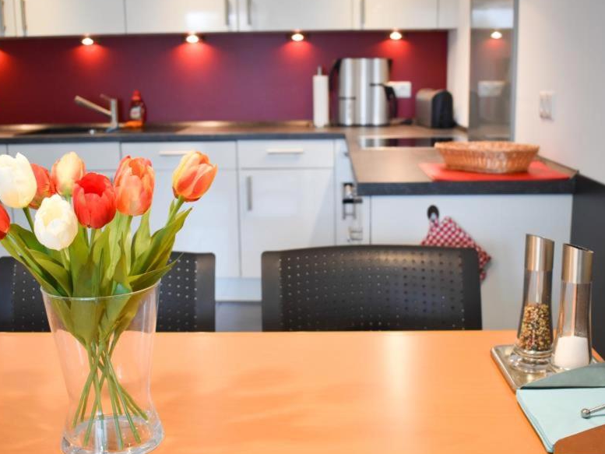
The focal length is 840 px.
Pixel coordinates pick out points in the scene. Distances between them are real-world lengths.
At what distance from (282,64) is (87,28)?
1.08 m

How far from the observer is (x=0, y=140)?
420cm

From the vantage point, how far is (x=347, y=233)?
4218 millimetres

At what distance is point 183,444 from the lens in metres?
1.10

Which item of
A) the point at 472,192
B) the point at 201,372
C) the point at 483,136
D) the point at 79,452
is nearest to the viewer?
the point at 79,452

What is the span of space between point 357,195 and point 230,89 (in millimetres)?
2346

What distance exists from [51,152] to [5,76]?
0.89 meters

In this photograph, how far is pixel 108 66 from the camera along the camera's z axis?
4.79 meters

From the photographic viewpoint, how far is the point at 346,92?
4573 millimetres

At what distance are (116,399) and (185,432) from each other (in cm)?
12

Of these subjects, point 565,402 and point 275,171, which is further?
point 275,171

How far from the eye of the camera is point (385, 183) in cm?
253

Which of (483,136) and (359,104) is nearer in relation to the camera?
(483,136)

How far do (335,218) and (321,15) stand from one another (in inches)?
41.0

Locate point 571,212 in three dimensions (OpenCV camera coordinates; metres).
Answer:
(0.81, -0.04, 2.54)

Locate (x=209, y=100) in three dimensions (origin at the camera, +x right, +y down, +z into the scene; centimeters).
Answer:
(-53, -72, 481)

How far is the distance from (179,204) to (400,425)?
0.42 meters

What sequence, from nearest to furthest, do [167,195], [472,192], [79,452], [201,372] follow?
[79,452]
[201,372]
[472,192]
[167,195]

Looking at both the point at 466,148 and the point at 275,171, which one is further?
the point at 275,171

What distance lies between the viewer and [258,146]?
4.21 meters

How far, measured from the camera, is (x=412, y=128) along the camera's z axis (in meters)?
4.50

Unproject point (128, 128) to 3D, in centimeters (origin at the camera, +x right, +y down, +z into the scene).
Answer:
(-95, -54, 463)

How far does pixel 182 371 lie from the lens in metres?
1.35
